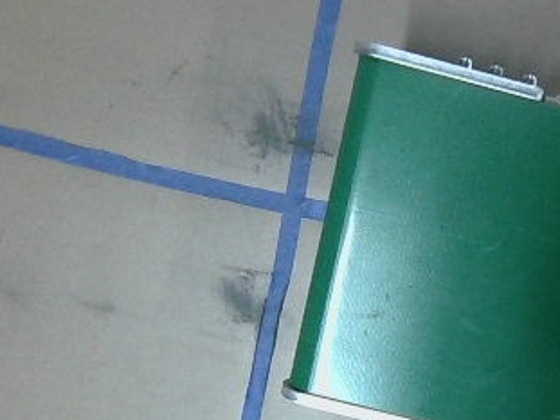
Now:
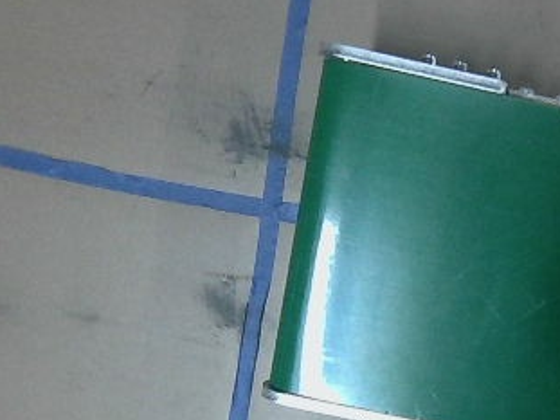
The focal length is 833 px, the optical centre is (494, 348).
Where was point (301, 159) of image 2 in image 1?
[327, 156]
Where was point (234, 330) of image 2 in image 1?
[251, 326]
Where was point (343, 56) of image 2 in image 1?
[378, 56]
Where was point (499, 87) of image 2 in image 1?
[535, 94]
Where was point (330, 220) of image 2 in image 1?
[357, 220]
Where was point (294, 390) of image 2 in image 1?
[312, 390]
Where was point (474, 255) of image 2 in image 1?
[501, 261]
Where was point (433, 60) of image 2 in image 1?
[469, 63]
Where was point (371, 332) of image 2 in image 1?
[395, 335]
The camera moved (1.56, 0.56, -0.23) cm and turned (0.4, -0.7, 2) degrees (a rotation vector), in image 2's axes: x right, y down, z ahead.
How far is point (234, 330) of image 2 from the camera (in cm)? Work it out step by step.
Match in image 1: (251, 326)
Lens distortion: small
Corrected for the turn = (251, 326) rotated by (-0.4, 0.7, -2) degrees = (262, 340)
Parallax in x = 262 - 234 = 28 px
Pixels from centre = 262 - 494 = -232 px
Depth = (focal length · move right - pixels from centre · move ahead) / parallax = (833 · 1.56 - (-232) · (-0.23)) / 28 = (1299.48 - 53.36) / 28 = 1246.12 / 28 = 44.5 cm
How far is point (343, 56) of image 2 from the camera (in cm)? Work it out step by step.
Match in image 1: (378, 56)
Lens distortion: small
Corrected for the turn = (378, 56) rotated by (-0.4, 0.7, -2) degrees = (379, 67)
Parallax in x = 379 - 343 = 36 px
Pixels from centre = 379 - 494 = -115 px
Depth = (focal length · move right - pixels from centre · move ahead) / parallax = (833 · 1.56 - (-115) · (-0.23)) / 36 = (1299.48 - 26.45) / 36 = 1273.03 / 36 = 35.4 cm
